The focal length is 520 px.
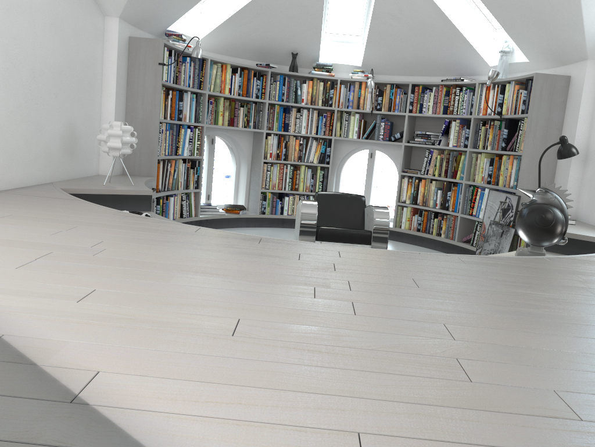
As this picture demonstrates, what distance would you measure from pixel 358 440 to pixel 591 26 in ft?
14.8

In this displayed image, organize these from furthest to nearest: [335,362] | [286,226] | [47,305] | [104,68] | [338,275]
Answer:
[286,226]
[104,68]
[338,275]
[47,305]
[335,362]

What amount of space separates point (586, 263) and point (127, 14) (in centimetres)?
430

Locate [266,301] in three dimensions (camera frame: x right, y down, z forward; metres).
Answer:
(-0.10, 0.30, 1.65)

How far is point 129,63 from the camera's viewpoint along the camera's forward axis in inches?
201

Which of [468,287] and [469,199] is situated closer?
[468,287]

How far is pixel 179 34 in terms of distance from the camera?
18.2ft

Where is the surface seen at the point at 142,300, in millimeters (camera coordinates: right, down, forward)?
(-467, 278, 1548)

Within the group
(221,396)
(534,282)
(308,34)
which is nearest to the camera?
(221,396)

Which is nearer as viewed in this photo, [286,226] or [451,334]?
[451,334]

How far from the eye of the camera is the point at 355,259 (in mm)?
2367

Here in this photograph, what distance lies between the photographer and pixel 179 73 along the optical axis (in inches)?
220

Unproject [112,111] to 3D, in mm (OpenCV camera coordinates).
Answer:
(-1761, -917, 4902)

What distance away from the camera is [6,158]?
3451mm

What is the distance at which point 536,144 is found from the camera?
200 inches

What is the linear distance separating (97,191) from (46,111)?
2.33 ft

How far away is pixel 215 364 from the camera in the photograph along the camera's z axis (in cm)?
117

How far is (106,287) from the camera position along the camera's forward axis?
164 centimetres

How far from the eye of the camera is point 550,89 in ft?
16.4

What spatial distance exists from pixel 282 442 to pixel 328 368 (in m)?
0.32

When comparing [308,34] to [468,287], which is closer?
[468,287]

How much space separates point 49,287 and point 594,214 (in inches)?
179

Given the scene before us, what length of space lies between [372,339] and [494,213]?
4491mm
